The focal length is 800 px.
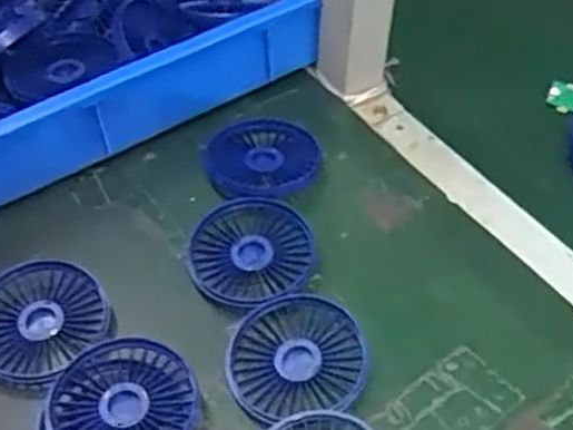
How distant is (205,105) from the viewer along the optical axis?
64.9 centimetres

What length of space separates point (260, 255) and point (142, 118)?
0.150 metres

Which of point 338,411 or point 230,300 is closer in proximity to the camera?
point 338,411

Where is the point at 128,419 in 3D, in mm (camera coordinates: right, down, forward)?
(-94, 122, 478)

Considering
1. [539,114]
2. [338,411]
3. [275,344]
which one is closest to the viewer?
[338,411]

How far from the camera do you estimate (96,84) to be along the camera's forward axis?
56.9 centimetres

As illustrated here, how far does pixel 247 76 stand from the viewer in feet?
2.139

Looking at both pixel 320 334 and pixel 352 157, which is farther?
pixel 352 157

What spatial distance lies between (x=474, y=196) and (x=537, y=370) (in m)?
0.155

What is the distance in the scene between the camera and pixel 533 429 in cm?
48.0

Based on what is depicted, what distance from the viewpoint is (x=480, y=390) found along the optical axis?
1.630ft

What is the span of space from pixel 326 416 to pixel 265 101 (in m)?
0.291

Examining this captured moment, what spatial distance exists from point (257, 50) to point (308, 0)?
5.6cm

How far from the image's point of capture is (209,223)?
0.570 metres

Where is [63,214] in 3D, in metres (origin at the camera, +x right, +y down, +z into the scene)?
(-0.166, 0.000, 0.599)

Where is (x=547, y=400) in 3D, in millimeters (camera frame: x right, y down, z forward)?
(160, 113, 491)

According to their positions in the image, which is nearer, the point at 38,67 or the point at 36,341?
the point at 36,341

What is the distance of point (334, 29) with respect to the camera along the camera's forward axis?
64.4 cm

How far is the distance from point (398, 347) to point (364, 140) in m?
0.187

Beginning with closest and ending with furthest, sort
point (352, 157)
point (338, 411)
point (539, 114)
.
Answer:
point (338, 411)
point (352, 157)
point (539, 114)

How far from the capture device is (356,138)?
63.4cm

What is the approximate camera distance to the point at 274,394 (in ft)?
1.627
